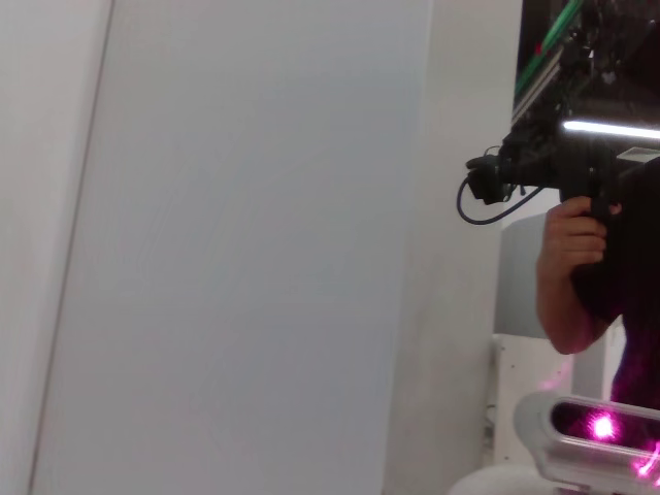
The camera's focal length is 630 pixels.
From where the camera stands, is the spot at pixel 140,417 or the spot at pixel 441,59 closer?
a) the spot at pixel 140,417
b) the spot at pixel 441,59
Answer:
a)
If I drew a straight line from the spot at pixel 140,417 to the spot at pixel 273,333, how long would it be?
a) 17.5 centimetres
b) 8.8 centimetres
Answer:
a)
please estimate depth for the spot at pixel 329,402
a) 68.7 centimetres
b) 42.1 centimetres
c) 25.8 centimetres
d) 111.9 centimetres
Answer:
a)
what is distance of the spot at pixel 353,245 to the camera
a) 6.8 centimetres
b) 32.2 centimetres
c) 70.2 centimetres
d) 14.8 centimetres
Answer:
c)
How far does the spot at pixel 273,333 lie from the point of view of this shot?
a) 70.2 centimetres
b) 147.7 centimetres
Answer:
a)
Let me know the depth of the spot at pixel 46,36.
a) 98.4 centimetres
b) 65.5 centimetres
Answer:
b)
